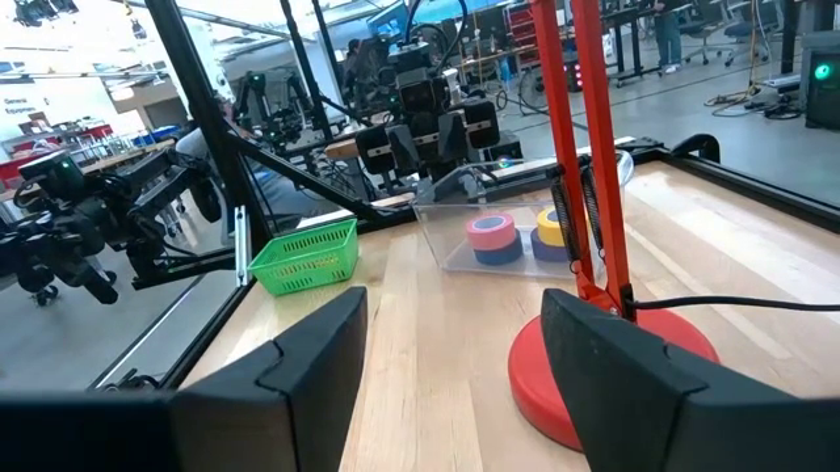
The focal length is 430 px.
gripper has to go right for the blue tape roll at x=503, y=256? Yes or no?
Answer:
yes
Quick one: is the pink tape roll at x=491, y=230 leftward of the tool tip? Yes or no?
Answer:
no
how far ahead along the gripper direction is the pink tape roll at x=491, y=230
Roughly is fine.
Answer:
about 0.36 metres
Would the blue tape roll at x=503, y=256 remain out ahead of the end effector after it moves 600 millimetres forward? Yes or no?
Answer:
no
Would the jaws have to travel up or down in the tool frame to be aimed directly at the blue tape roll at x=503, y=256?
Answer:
down
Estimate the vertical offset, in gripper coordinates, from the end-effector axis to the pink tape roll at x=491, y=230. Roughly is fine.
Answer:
down by 0.11 metres
